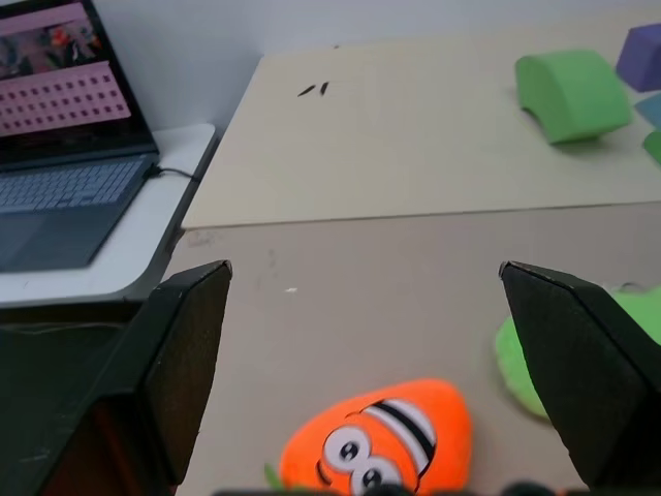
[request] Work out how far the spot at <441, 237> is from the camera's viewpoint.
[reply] approximately 30.4 centimetres
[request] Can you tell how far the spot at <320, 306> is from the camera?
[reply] approximately 27.4 centimetres
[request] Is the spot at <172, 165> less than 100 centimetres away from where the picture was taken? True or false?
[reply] true
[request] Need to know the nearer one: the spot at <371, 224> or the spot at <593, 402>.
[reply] the spot at <593, 402>
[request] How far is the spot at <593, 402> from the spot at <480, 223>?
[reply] approximately 25.3 centimetres
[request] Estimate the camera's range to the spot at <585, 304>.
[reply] approximately 7.2 centimetres
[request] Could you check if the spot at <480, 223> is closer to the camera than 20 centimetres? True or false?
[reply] false
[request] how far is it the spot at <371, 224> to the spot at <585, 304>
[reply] approximately 25.4 centimetres
